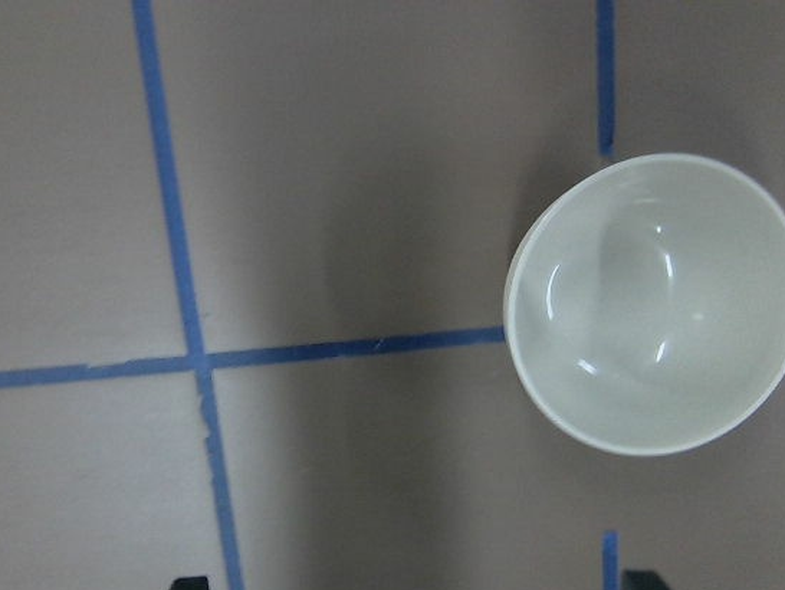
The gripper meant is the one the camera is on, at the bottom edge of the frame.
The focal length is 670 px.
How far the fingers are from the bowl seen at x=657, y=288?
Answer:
287 millimetres.
